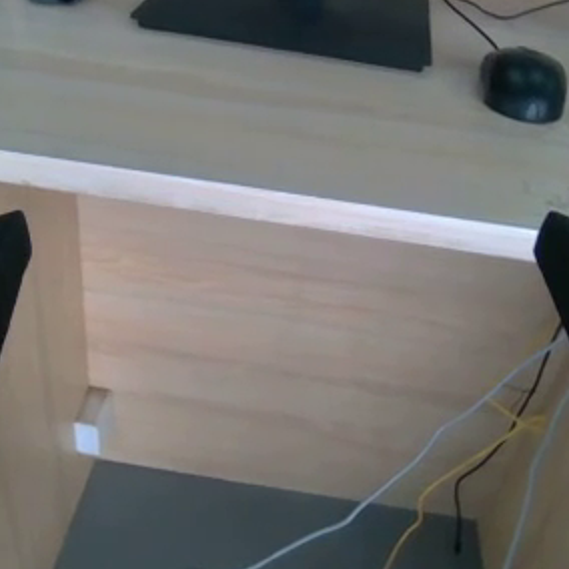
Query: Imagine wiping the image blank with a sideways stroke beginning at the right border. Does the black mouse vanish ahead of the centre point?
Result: yes
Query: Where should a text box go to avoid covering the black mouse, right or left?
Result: left
